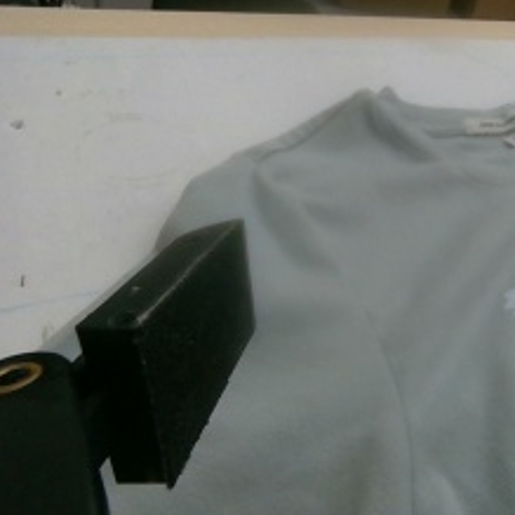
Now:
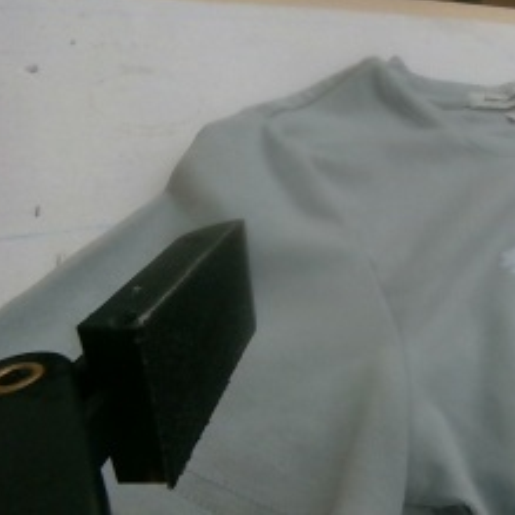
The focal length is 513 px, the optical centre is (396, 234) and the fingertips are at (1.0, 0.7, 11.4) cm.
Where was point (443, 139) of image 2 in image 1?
[438, 172]
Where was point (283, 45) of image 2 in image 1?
[272, 81]
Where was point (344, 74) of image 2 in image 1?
[335, 109]
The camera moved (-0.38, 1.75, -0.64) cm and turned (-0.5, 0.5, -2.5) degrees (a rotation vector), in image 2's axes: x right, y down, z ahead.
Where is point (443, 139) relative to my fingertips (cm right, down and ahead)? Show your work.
Same point in image 1: (438, 172)
Lens distortion: small
Corrected for the turn = (438, 172) rotated by (0.5, -0.5, 2.5) degrees = (436, 169)
Disparity in y = 169 - 139 = 30 px
Pixels from centre = 169 - 234 = -65 px
Depth = (focal length * move down - pixels from centre * move ahead) / disparity = (513 * 1.75 - (-65) * (-0.64)) / 30 = (897.75 - 41.6) / 30 = 856.15 / 30 = 28.5 cm
Right of the camera = (x - centre x) * depth / focal length = (443 - 396) * 28.5 / 513 = 2.6 cm
Down from the camera = (y - centre y) * depth / focal length = (139 - 234) * 28.5 / 513 = -5.3 cm
From the fingertips = (right, down, depth) - fingertips = (2.6, -5.3, 28.5) - (1.0, 0.7, 11.4) = (1.6, -6.0, 17.1) cm
Between the fingers? no
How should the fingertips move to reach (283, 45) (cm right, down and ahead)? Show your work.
Same point in image 1: (272, 81)
Lens distortion: small
Corrected for the turn = (272, 81) rotated by (0.5, -0.5, 2.5) degrees = (274, 70)
Disparity in y = 70 - 45 = 25 px
Pixels from centre = 70 - 234 = -164 px
Depth = (focal length * move down - pixels from centre * move ahead) / disparity = (513 * 1.75 - (-164) * (-0.64)) / 25 = (897.75 - 104.96) / 25 = 792.79 / 25 = 31.7 cm
Right of the camera = (x - centre x) * depth / focal length = (283 - 396) * 31.7 / 513 = -7.0 cm
Down from the camera = (y - centre y) * depth / focal length = (45 - 234) * 31.7 / 513 = -11.7 cm
From the fingertips = (right, down, depth) - fingertips = (-7.0, -11.7, 31.7) - (1.0, 0.7, 11.4) = (-8.0, -12.4, 20.3) cm
Between the fingers? no
